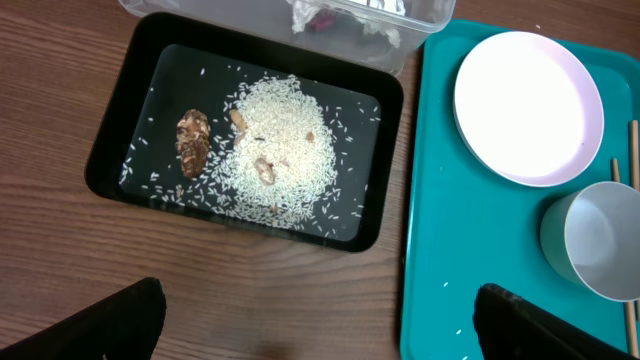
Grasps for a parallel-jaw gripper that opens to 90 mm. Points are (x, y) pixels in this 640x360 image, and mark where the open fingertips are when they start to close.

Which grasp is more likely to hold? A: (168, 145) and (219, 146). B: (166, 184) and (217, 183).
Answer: A

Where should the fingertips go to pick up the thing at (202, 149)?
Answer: [[167, 144], [219, 146]]

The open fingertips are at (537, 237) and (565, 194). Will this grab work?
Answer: No

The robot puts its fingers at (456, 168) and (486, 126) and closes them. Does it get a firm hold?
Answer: Yes

